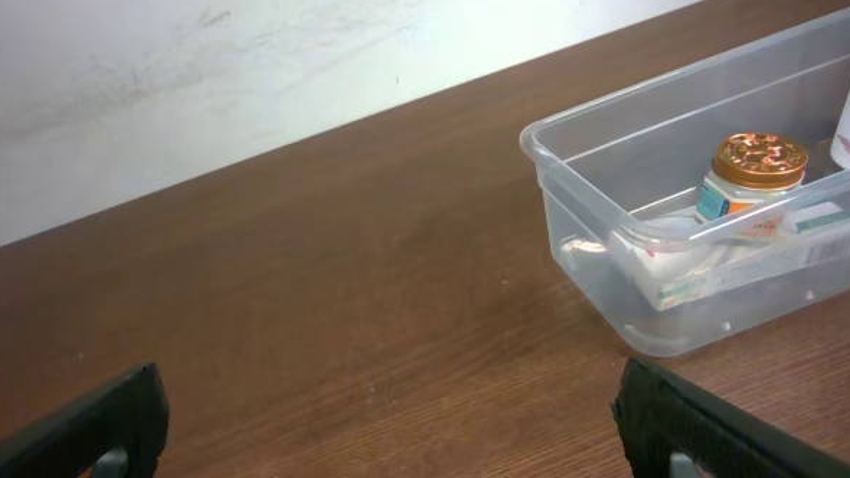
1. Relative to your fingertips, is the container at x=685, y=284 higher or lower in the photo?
Higher
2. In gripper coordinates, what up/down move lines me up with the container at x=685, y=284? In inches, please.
2 in down
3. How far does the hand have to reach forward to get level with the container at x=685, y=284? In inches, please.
4 in
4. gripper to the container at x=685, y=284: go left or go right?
Right
